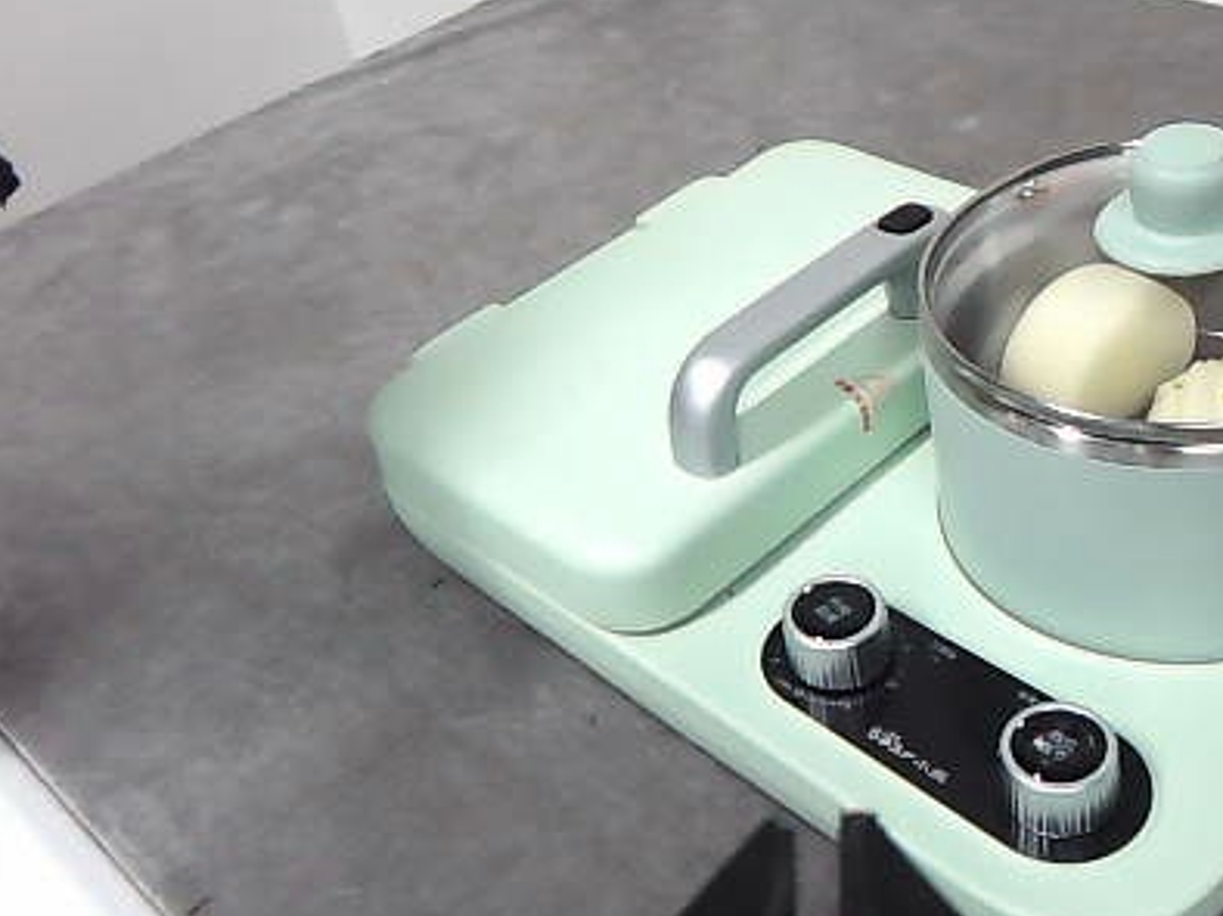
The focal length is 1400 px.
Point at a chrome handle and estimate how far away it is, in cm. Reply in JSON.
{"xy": [886, 253], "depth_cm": 48.3}
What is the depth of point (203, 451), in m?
0.662
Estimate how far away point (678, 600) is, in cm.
45.4
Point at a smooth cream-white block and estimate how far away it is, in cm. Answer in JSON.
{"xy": [1106, 333], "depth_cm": 44.6}
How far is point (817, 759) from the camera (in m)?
0.414
